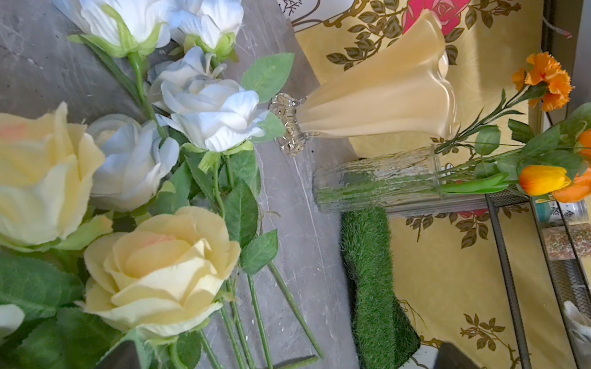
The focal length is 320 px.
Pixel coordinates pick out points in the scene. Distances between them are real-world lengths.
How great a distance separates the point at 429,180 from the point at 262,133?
29.4cm

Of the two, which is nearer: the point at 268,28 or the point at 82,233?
the point at 82,233

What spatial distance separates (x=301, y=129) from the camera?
0.469 metres

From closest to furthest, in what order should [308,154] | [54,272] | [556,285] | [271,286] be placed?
[54,272] → [271,286] → [308,154] → [556,285]

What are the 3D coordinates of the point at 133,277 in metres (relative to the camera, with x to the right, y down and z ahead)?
(-0.078, 0.041, 0.150)

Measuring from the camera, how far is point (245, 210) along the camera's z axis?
0.319 meters

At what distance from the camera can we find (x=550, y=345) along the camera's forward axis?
0.688 metres

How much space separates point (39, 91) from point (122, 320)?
0.513ft

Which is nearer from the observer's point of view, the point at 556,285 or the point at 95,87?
the point at 95,87

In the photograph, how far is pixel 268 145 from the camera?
447 millimetres

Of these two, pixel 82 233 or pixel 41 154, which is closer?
pixel 41 154

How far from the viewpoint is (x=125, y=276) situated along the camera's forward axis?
0.491ft

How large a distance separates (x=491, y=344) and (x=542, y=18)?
62.5 centimetres

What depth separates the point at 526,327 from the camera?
722mm

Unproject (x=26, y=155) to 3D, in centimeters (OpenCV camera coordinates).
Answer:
(-10.2, -1.0, 11.6)

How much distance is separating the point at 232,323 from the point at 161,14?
0.900 ft

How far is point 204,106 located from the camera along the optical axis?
23.8 centimetres

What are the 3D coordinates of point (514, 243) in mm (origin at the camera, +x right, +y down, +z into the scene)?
(536, 134, 816)

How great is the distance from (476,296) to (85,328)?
34.18 inches

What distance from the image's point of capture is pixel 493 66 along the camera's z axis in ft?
2.068

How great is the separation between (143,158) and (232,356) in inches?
8.71

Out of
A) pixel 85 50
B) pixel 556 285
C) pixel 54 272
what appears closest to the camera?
pixel 54 272

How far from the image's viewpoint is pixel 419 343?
2.655ft
